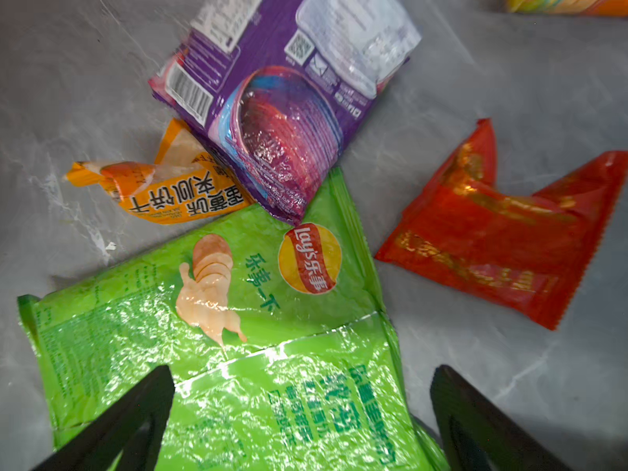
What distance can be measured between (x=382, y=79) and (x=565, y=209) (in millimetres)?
99

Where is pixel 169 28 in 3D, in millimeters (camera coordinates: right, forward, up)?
(-105, 182, 140)

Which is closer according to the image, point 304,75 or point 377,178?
point 304,75

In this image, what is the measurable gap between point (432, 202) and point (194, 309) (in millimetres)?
142

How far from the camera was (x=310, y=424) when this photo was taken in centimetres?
15.8

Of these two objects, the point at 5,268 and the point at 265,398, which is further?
the point at 5,268

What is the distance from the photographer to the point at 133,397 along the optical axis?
0.07 metres

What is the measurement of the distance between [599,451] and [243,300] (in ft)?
0.68

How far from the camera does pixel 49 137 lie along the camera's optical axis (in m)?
0.19

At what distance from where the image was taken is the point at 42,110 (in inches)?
7.53

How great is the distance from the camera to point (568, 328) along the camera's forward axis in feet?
0.51

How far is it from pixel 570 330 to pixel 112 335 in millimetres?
263

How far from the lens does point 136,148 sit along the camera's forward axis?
183 millimetres

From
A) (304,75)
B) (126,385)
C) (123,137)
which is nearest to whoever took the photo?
(304,75)

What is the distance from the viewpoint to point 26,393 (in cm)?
18.7

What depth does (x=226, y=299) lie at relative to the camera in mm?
155

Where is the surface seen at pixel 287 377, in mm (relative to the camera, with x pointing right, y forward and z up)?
(-17, 158, -78)
